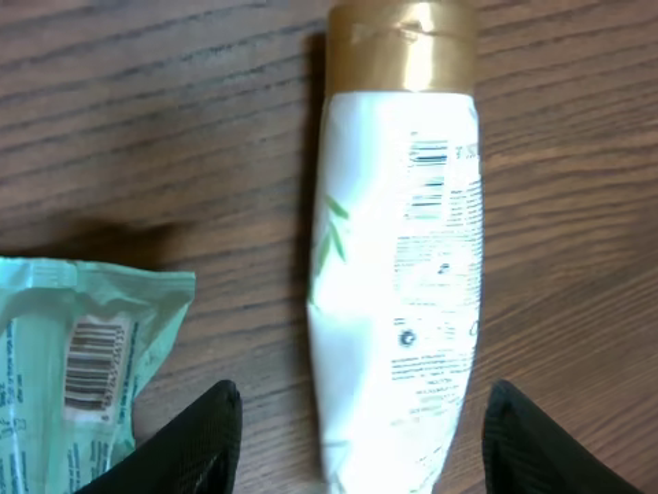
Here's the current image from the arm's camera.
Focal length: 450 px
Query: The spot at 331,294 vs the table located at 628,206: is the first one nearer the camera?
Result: Yes.
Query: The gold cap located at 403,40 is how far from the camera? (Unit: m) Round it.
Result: 0.12 metres.
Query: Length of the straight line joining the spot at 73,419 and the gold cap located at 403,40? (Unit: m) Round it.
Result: 0.14 metres.
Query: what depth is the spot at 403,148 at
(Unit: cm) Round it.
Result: 13 centimetres.
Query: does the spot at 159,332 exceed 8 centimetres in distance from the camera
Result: Yes.
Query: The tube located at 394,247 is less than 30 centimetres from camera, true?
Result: Yes.
